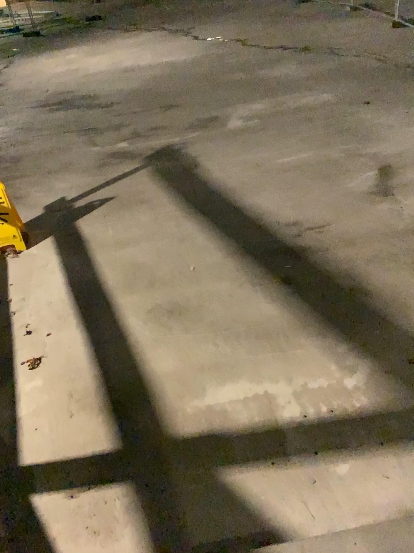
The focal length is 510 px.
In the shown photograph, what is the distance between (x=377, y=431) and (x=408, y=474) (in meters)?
0.26

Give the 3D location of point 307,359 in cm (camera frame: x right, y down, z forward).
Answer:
(58, 48, 293)

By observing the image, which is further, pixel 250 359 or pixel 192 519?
pixel 250 359

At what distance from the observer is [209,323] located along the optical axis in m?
3.29

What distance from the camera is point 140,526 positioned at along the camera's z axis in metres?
2.21

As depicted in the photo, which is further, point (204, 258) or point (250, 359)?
point (204, 258)

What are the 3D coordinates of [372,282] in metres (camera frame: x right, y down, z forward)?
(1.12, 0.04, 3.43)

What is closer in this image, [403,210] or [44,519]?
[44,519]

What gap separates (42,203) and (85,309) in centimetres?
189

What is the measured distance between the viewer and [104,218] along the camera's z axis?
4.64 meters

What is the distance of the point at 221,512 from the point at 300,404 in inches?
28.2

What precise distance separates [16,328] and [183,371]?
126cm

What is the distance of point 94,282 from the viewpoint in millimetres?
3806

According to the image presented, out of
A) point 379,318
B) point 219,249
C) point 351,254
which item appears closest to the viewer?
point 379,318

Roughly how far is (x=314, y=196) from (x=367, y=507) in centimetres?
297

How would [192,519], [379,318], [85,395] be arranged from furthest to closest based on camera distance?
1. [379,318]
2. [85,395]
3. [192,519]

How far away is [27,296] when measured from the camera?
3.74 meters

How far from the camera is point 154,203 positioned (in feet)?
15.7

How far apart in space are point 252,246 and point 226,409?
1.61m

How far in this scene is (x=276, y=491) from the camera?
2273mm

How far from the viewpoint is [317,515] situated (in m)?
2.15

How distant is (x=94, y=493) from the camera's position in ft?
7.81

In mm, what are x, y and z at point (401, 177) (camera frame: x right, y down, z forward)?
(1788, -912, 4641)
